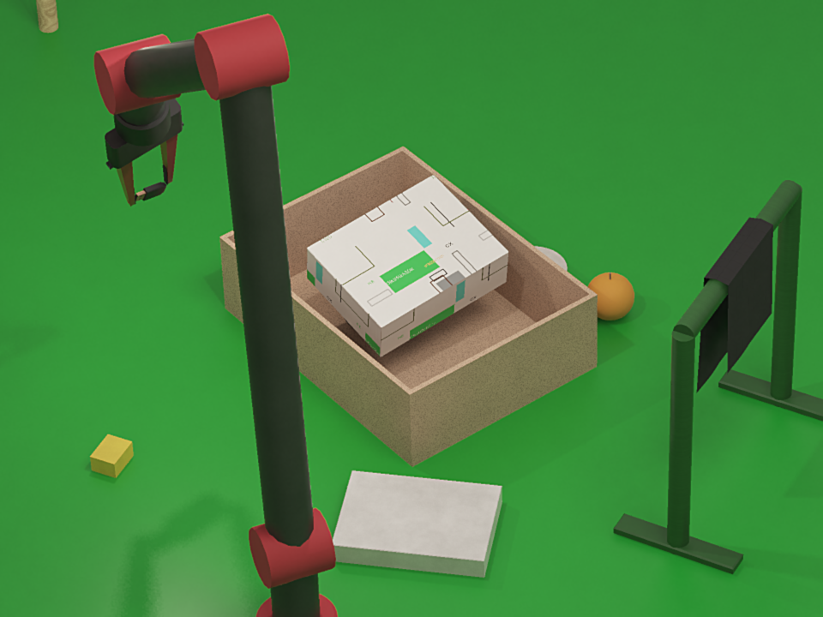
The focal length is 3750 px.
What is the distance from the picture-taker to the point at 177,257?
499.7 centimetres

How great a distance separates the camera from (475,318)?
192.11 inches

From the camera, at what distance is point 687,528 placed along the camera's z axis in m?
4.512

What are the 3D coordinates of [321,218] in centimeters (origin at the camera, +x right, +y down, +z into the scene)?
(-11.9, -11.8, 493.2)

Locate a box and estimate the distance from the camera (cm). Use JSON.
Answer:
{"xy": [406, 265], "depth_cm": 475.4}

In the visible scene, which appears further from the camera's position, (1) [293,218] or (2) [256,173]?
(1) [293,218]

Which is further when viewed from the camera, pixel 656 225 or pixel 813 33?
pixel 813 33

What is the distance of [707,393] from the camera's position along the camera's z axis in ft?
15.611

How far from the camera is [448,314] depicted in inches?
188.33

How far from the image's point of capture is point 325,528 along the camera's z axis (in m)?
4.328

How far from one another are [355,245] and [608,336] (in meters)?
0.355

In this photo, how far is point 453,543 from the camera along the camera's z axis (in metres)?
4.518

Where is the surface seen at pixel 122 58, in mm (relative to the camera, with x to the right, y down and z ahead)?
(-326, -282, 4227)

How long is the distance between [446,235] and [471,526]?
435mm

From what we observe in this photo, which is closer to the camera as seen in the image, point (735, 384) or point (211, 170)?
point (735, 384)

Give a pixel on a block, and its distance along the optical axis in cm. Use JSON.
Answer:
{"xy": [111, 456], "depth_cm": 466.2}

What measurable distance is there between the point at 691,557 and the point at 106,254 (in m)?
0.964

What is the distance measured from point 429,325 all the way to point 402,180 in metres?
0.300

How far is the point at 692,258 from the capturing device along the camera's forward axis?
496.7 cm
